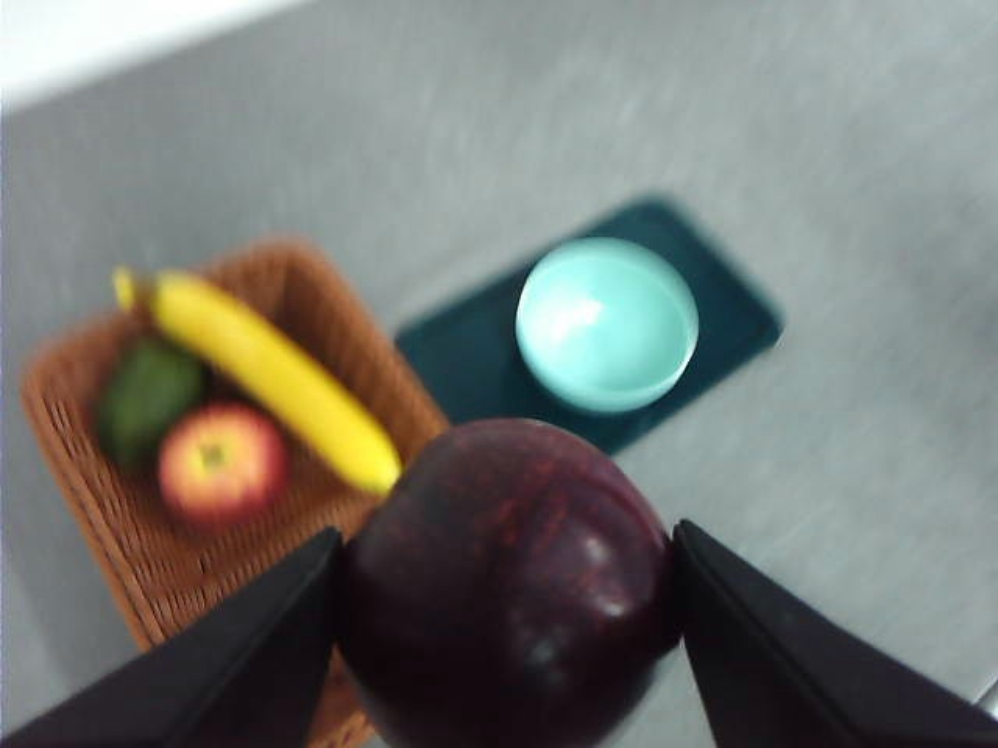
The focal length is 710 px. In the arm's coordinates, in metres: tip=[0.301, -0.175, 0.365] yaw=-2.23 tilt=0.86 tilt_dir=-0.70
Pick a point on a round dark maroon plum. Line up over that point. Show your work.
Round dark maroon plum: at (510, 614)
Spot straight below the gripper: (516, 545)
Offset right in the picture ≈ -0.001 m
Offset up in the picture ≈ -0.015 m
Picture right, in the arm's axes = (cos(yaw), sin(yaw)) = (cos(-2.23), sin(-2.23)) = (-0.612, -0.790)
Picture up, in the arm's axes = (-sin(yaw), cos(yaw)) = (0.790, -0.612)
Move = offset right · picture right + offset up · picture up = -0.001 · (-0.612, -0.790) + (-0.015) · (0.790, -0.612) = (-0.011, 0.010) m
Goal = tip + move = (0.301, -0.175) + (-0.011, 0.010) = (0.290, -0.165) m
Distance to move = √((-0.011)² + 0.010²) = 0.015 m
Already lined up (within 0.02 m)? 0.015 < 0.02, so yes
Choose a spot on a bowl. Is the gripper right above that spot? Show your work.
Bowl: at (608, 323)
Spot straight below the gripper: (516, 545)
Offset right in the picture ≈ 0.088 m
Offset up in the picture ≈ 0.253 m
Picture right, in the arm's axes = (cos(yaw), sin(yaw)) = (cos(-2.23), sin(-2.23)) = (-0.612, -0.790)
Picture up, in the arm's axes = (-sin(yaw), cos(yaw)) = (0.790, -0.612)
Move = offset right · picture right + offset up · picture up = 0.088 · (-0.612, -0.790) + 0.253 · (0.790, -0.612) = (0.146, -0.224) m
Goal = tip + move = (0.301, -0.175) + (0.146, -0.224) = (0.447, -0.399) m
Distance to move = √(0.146² + (-0.224)²) = 0.267 m
Lined up (within 0.02 m)? 0.267 ≥ 0.02, so no
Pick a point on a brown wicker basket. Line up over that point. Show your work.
Brown wicker basket: at (167, 572)
Spot straight below the gripper: (516, 545)
Offset right in the picture ≈ -0.183 m
Offset up in the picture ≈ 0.065 m, after correcting for the viewing angle (in raw pixels, the point is below the landing spot)
Picture right, in the arm's axes = (cos(yaw), sin(yaw)) = (cos(-2.23), sin(-2.23)) = (-0.612, -0.790)
Picture up, in the arm's axes = (-sin(yaw), cos(yaw)) = (0.790, -0.612)
Move = offset right · picture right + offset up · picture up = -0.183 · (-0.612, -0.790) + 0.065 · (0.790, -0.612) = (0.163, 0.105) m
Goal = tip + move = (0.301, -0.175) + (0.163, 0.105) = (0.464, -0.070) m
Distance to move = √(0.163² + 0.105²) = 0.194 m
Already lined up (within 0.02 m)? 0.194 ≥ 0.02, so no
